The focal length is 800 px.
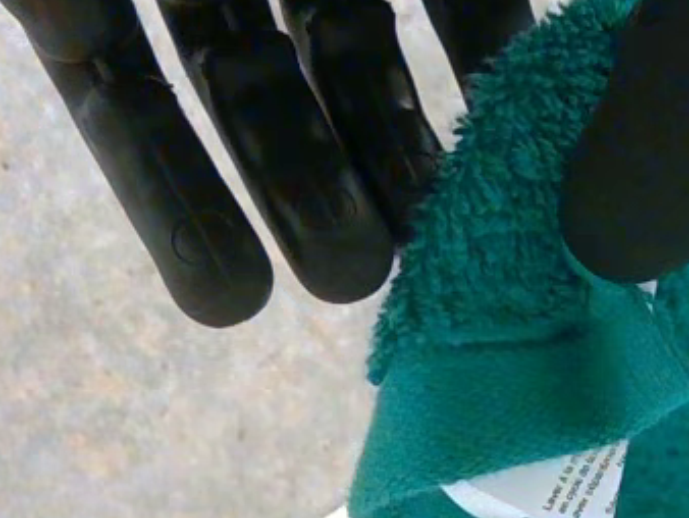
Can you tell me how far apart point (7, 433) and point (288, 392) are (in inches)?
8.51

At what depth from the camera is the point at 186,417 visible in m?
0.66

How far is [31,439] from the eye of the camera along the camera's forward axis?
63.9 centimetres

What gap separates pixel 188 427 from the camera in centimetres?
66.2

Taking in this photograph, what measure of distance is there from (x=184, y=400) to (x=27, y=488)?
13.4 cm

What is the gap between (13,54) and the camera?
633mm

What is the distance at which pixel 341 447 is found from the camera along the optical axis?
686mm

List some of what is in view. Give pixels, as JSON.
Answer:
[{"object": "white label", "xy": [563, 504]}]

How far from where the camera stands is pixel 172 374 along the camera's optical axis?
0.66 metres

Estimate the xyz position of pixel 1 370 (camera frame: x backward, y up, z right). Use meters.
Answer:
(-0.635, -0.085, -0.259)

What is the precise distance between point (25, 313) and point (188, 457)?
0.17 metres

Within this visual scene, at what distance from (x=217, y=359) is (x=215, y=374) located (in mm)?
12

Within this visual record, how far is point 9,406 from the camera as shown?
637mm

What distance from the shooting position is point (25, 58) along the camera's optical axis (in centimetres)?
63.5

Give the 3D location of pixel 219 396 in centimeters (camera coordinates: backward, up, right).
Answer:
(-66.6, -11.3, -10.1)
